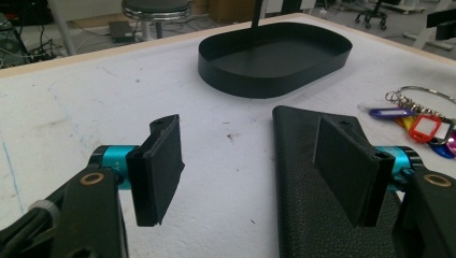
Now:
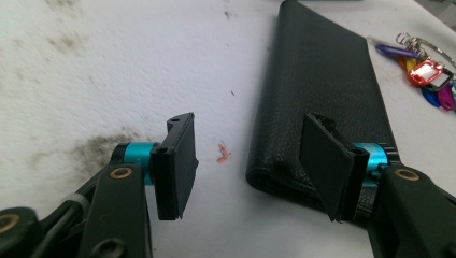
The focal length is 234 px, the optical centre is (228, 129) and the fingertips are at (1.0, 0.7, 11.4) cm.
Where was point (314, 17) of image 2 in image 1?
[305, 114]
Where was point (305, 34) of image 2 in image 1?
[301, 133]
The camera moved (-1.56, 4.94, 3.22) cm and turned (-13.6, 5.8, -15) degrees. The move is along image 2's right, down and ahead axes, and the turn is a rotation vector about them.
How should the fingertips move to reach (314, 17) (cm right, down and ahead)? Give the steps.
Same point in image 1: (305, 114)
Lens distortion: small
Corrected for the turn = (305, 114) rotated by (13.6, -5.8, 15) degrees = (290, 76)
Parallax in y = 76 - 17 = 59 px
Pixels from centre = 76 - 129 = -53 px
Depth = (focal length × move down - pixels from centre × move ahead) / parallax = (234 × 4.94 - (-53) × 3.22) / 59 = (1155.96 - (-170.66)) / 59 = 1326.62 / 59 = 22.5 cm
Right of the camera = (x - centre x) × depth / focal length = (314 - 228) × 22.5 / 234 = 8.3 cm
Down from the camera = (y - centre y) × depth / focal length = (17 - 129) × 22.5 / 234 = -10.8 cm
Offset = (right, down, depth) - fingertips = (8.3, -10.8, 22.5) - (1.0, 0.7, 11.4) = (7.3, -11.5, 11.1) cm
Between the fingers? no
